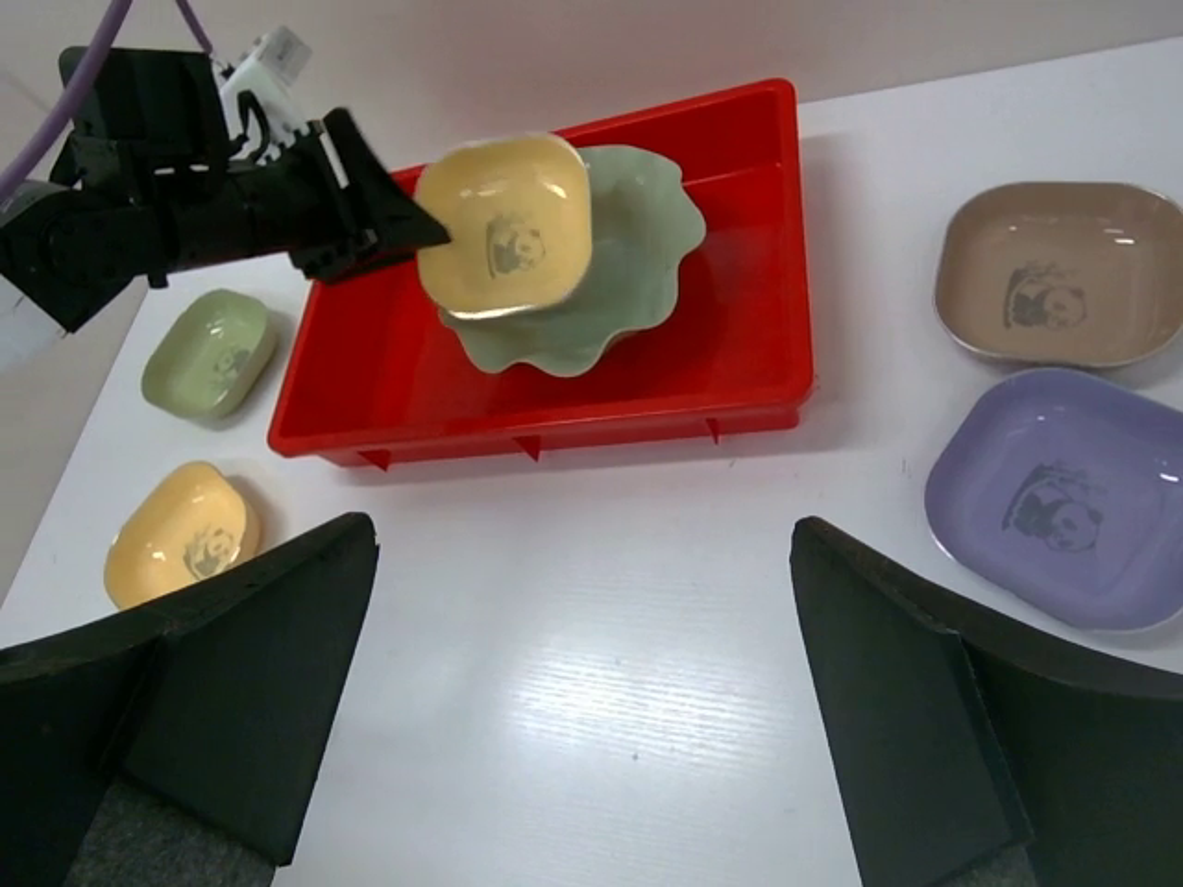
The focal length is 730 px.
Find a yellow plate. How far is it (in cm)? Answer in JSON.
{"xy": [195, 527], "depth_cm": 68.3}
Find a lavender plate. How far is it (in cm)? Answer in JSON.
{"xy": [1054, 494], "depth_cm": 44.2}
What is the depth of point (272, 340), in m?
0.739
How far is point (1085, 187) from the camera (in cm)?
49.2
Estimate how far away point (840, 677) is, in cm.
11.7
